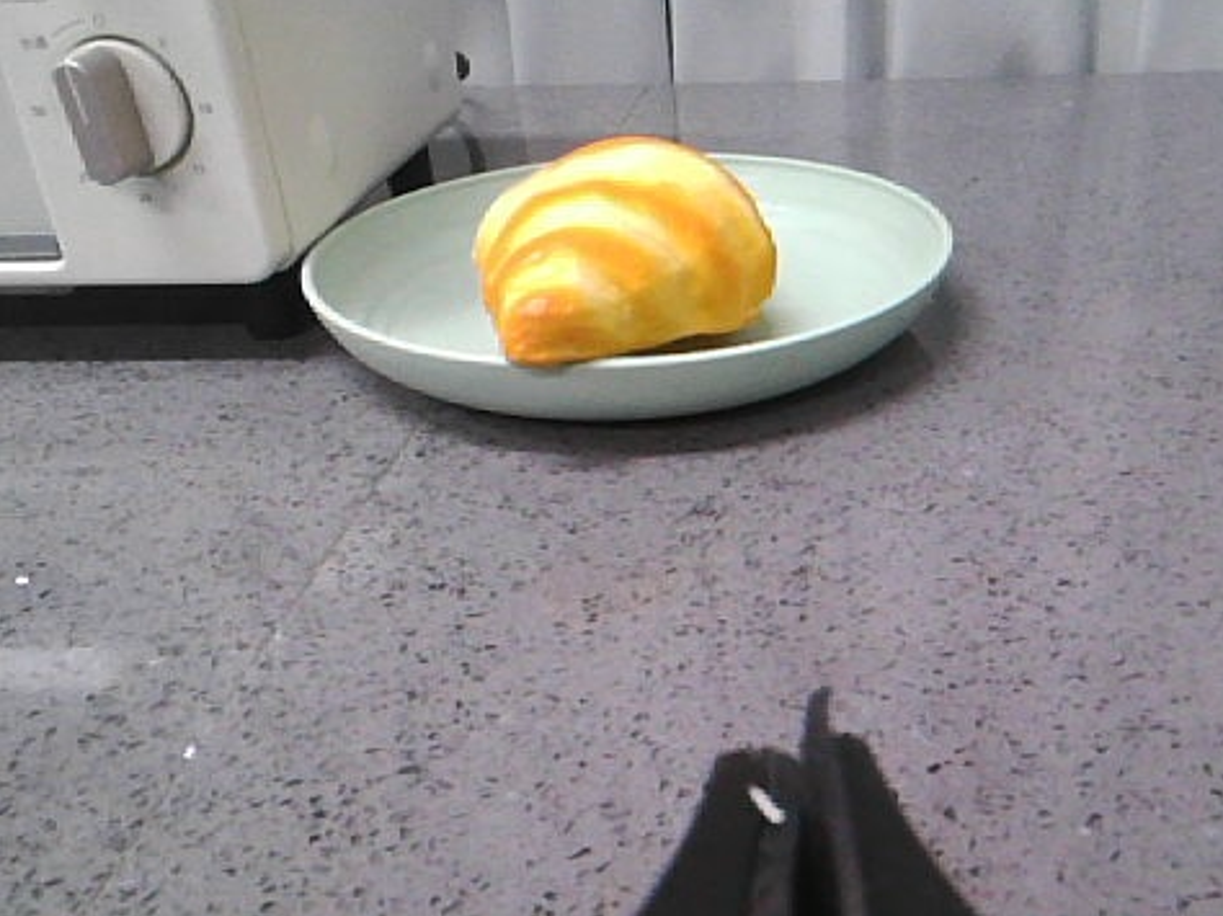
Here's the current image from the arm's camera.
> Which sits in front relative to the camera, the bread or the plate? Tell me briefly.
The bread, it seems.
> Give your best guess for how wide the bread is. Tell me briefly.
Best guess: 7.5 centimeters.
> Using depth, how far is the plate near (393,287) from the bread near (628,248)? Tell me briefly.
About 12.6 centimeters apart.
